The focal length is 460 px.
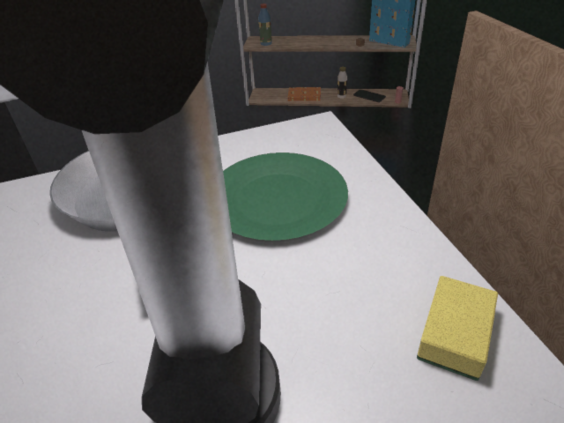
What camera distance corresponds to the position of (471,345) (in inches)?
20.31

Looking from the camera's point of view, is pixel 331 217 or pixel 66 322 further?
pixel 331 217

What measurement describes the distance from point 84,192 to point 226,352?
1.784 ft

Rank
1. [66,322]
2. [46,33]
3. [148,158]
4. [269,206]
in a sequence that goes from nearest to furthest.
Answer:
[46,33] < [148,158] < [66,322] < [269,206]

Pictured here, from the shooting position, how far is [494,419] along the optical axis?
1.610ft

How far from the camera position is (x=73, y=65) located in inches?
8.34

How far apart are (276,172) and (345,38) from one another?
167.2cm

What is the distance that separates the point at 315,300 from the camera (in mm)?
624

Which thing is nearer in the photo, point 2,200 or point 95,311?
point 95,311

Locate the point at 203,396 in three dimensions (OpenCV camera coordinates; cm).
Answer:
(-7.0, 16.4, 40.8)

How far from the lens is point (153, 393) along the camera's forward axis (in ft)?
1.325

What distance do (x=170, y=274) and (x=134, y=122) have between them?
13.4 centimetres

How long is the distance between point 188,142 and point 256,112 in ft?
7.046

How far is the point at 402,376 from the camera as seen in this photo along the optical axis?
53.4 cm

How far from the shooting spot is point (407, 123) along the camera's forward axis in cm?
220.3

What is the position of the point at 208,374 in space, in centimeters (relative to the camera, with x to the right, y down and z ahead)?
(-6.2, 13.8, 39.0)

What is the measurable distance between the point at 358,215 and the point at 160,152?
20.68 inches

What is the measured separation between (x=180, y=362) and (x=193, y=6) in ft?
0.990

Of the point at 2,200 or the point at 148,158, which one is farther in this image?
the point at 2,200

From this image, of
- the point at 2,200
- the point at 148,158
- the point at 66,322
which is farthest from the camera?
the point at 2,200

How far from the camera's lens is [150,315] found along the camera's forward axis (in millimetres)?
386

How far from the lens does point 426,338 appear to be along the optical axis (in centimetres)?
52.5

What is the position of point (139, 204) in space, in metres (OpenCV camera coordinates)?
(-0.089, -0.004, 0.288)
